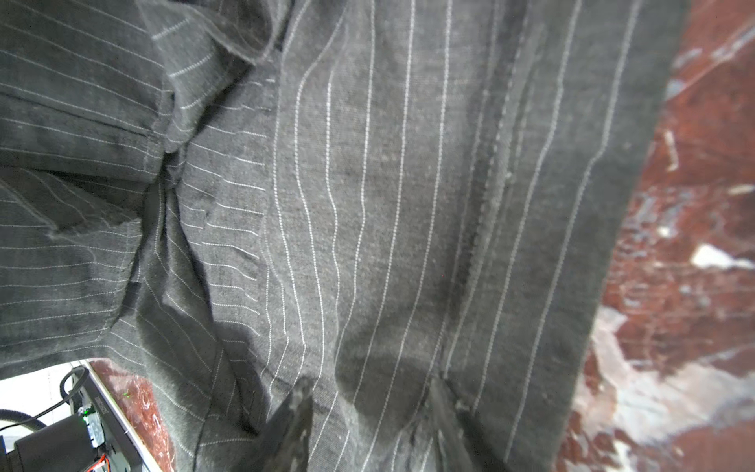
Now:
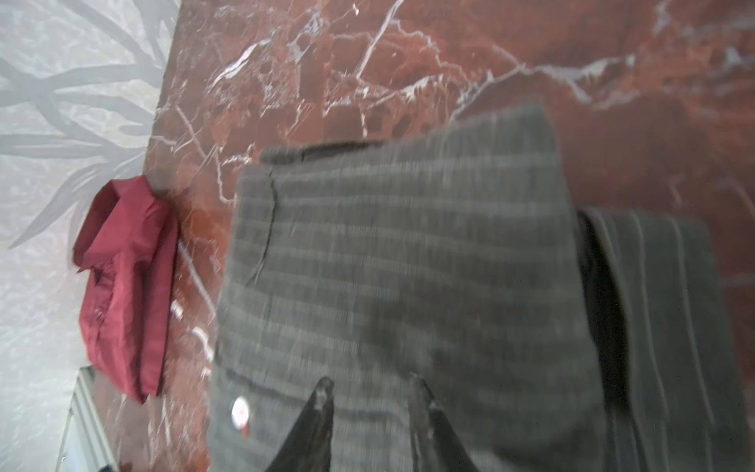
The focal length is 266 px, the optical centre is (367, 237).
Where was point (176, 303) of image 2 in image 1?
hidden
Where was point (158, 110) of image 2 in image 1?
out of view
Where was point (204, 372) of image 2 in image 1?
hidden
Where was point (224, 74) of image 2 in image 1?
out of view
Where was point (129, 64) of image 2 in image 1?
out of view
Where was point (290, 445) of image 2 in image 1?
on the gripper
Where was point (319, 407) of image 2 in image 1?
on the gripper
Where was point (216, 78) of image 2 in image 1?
out of view
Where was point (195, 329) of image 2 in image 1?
hidden
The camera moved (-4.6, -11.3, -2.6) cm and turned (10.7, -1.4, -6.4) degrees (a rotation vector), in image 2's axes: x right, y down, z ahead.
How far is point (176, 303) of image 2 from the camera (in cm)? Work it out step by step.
In image 1: hidden, so can't triangulate
Depth ~ 32.4 cm
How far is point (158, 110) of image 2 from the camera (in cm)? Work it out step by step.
In image 1: out of view, so can't triangulate
Depth ~ 43.0 cm
